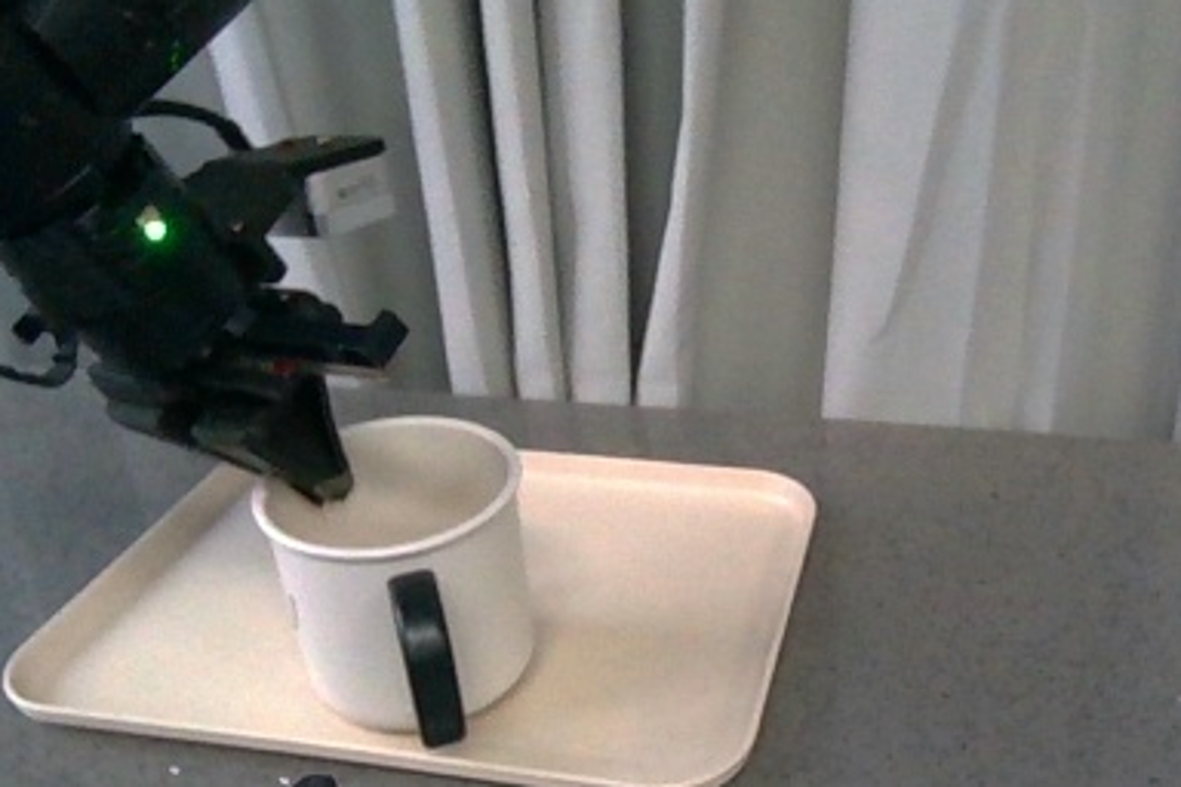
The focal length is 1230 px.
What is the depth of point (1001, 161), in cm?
57.2
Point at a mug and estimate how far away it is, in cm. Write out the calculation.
Location: (401, 576)
Edge pixels: (297, 621), (521, 544)
Apparent size = √((521 − 297)² + (621 − 544)²) = 237 px
True size ≈ 8.3 cm
Depth = focal length × true size / apparent size = 1230 × 8.3 / 237 = 43.1 cm
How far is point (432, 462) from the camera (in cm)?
48.6
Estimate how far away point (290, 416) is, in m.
0.421
